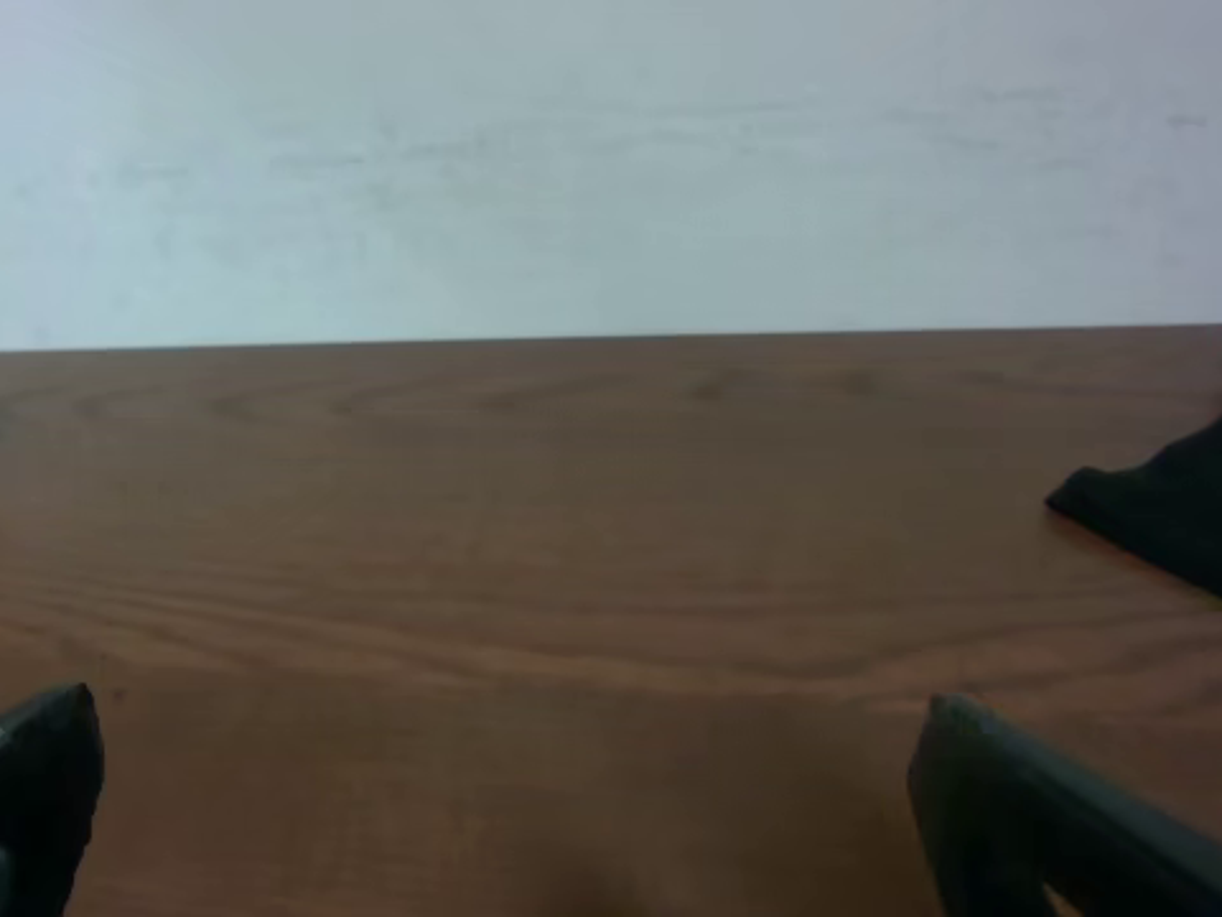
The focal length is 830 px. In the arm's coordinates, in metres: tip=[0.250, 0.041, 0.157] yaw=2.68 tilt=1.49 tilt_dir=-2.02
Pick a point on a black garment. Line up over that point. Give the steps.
Black garment: pixel (1218, 510)
Spot straight below the gripper: below the picture
Offset right in the picture ≈ 0.291 m
Offset up in the picture ≈ 0.242 m
Picture right, in the arm's axes = (cos(yaw), sin(yaw)) = (cos(2.68), sin(2.68)) = (-0.895, 0.445)
Picture up, in the arm's axes = (-sin(yaw), cos(yaw)) = (-0.445, -0.895)
Move = offset right * picture right + offset up * picture up = 0.291 * (-0.895, 0.445) + 0.242 * (-0.445, -0.895) = (-0.368, -0.087) m
New position = tip + move = (0.250, 0.041) + (-0.368, -0.087) = (-0.118, -0.046) m
Length of the move = sqrt((-0.368)^2 + (-0.087)^2) = 0.378 m
Lined up before moving (within 0.02 m)? 0.378 >= 0.02, so no
